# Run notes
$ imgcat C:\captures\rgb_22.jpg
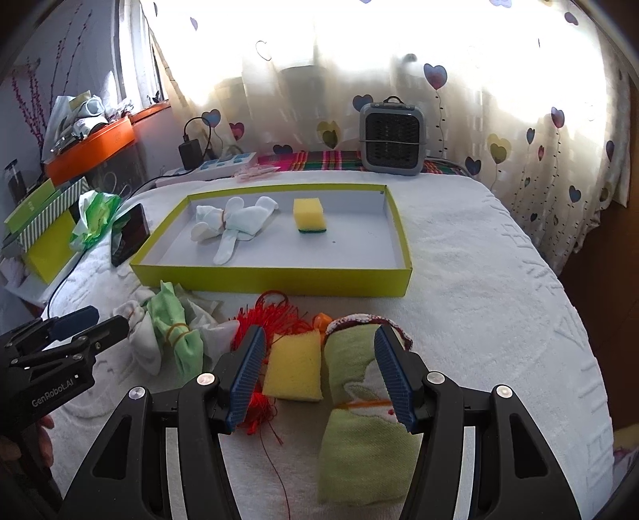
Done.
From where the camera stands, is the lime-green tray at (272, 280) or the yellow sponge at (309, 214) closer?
The lime-green tray.

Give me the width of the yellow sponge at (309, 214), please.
Approximately 3.1 cm.

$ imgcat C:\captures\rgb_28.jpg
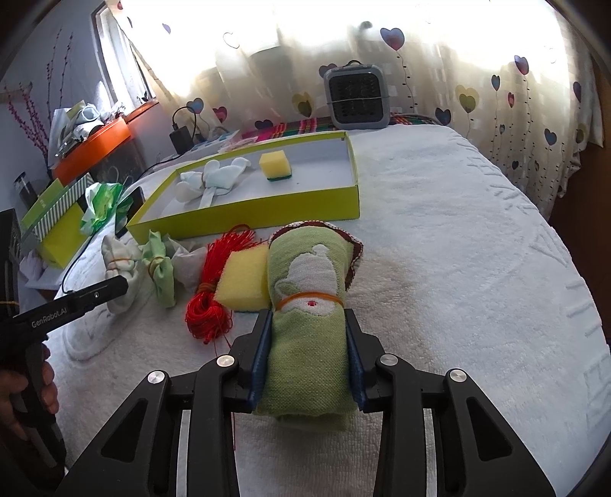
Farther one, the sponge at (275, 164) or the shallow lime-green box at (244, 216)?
The sponge.

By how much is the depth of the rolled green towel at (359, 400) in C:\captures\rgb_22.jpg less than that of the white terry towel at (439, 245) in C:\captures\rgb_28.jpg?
5.4 cm.

